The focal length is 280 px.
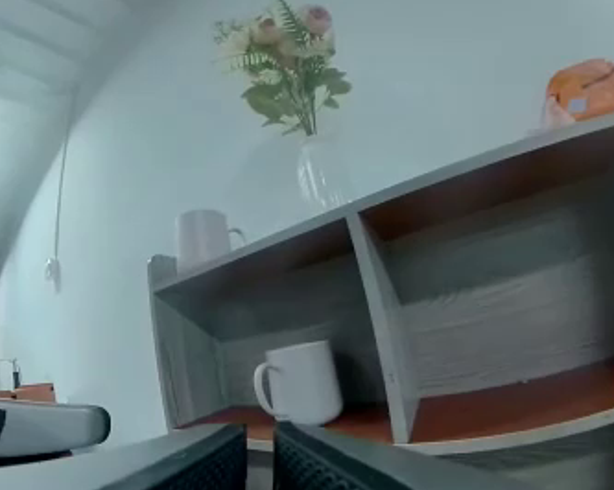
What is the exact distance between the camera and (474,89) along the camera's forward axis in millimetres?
360

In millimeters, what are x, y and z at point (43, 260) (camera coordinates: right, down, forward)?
(-1478, 37, 1170)

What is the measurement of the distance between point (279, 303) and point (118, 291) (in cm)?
55.4

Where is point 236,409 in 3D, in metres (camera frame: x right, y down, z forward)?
(-0.108, 0.264, 0.388)

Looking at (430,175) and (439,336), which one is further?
(439,336)

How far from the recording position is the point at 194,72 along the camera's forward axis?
0.698 m

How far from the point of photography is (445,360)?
30.1 centimetres

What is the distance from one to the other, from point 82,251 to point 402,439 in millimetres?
1160

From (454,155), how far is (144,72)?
1.094 meters

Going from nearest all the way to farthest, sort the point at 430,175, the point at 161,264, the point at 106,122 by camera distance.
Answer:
the point at 430,175 < the point at 161,264 < the point at 106,122

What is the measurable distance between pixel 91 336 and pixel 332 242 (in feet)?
2.958

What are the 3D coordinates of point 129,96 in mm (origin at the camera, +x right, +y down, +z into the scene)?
(-654, -599, 903)

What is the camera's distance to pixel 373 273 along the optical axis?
24.0 centimetres

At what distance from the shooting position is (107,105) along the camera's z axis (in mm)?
1014

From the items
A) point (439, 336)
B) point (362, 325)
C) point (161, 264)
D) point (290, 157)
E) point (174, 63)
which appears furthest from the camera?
point (174, 63)

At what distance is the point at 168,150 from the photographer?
0.671 metres

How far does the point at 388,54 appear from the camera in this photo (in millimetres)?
432

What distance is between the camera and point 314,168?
13.34 inches

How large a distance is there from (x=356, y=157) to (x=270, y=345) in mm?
317

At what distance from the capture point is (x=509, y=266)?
29.5 cm

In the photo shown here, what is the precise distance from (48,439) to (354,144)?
0.476 meters

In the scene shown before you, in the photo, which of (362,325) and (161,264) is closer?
(362,325)

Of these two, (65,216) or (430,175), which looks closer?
(430,175)
